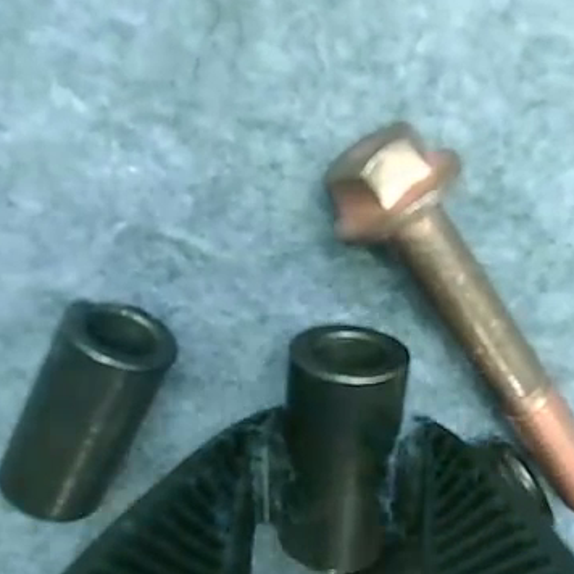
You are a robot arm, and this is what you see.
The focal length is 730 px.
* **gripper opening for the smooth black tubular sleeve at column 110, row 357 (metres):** 0.017
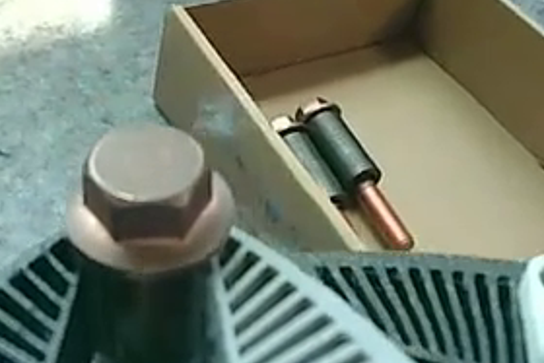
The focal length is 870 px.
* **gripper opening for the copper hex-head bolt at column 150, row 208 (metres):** 0.020
